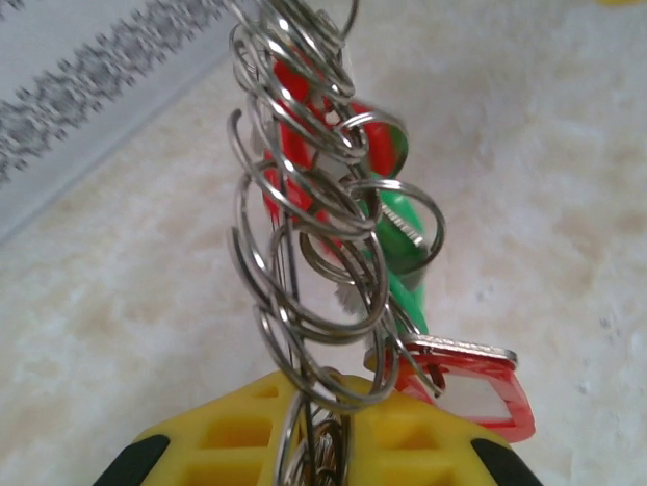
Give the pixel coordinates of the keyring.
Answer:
(293, 336)

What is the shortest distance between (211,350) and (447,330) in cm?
17.6

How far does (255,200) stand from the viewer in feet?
1.334

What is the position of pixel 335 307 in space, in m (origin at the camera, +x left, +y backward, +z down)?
(-0.009, -0.311, 0.049)

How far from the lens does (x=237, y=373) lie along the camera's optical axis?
11.67 inches

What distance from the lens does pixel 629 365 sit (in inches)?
9.37

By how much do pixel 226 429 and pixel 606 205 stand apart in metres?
0.334

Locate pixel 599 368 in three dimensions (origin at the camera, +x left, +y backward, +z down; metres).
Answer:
(-0.163, -0.241, 0.074)

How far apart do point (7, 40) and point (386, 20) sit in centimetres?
46.2

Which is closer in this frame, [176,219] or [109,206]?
[176,219]

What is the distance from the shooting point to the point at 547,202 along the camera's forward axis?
0.320 meters

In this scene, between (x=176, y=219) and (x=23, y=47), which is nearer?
(x=176, y=219)

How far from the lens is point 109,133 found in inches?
21.93

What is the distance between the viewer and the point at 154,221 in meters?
0.425

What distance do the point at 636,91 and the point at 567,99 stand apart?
0.178 feet

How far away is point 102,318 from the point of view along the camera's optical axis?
14.19 inches

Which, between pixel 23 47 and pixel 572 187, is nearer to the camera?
pixel 572 187

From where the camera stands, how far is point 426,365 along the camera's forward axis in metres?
0.081
